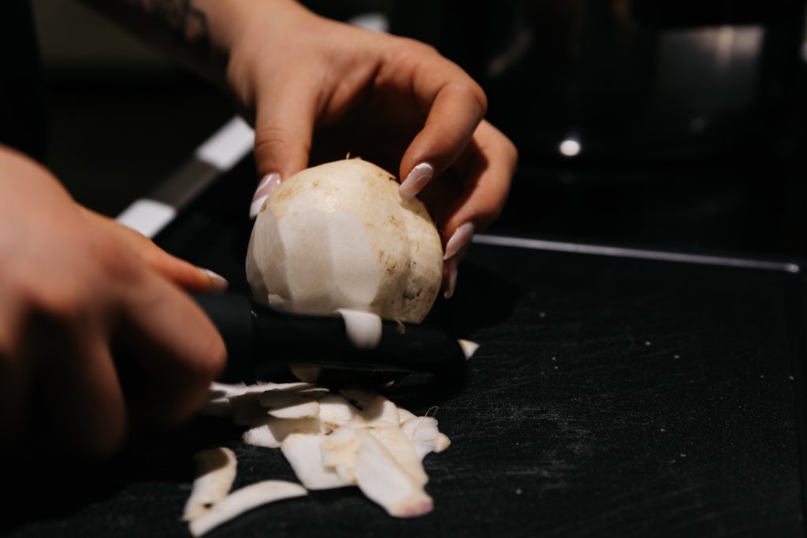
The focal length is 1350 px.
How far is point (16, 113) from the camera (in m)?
0.812
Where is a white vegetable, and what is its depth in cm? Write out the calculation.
Position in the image: (344, 244)
Edge pixels: (253, 230), (441, 261)
Size in the image = sqrt((441 - 253)^2 + (261 - 230)^2) = 191 px
Physical size ≈ 9.0 cm
Distance from the camera = focal length * physical size / size in the image = 1350 * 9.0 / 191 = 63.6 cm
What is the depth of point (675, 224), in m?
0.877
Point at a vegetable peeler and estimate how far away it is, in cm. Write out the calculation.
Position in the image: (329, 339)
Edge pixels: (217, 328), (471, 354)
Size in the image = sqrt((471 - 217)^2 + (354 - 328)^2) = 255 px
Physical size ≈ 11.4 cm
Distance from the camera = focal length * physical size / size in the image = 1350 * 11.4 / 255 = 60.4 cm
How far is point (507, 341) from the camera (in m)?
0.707
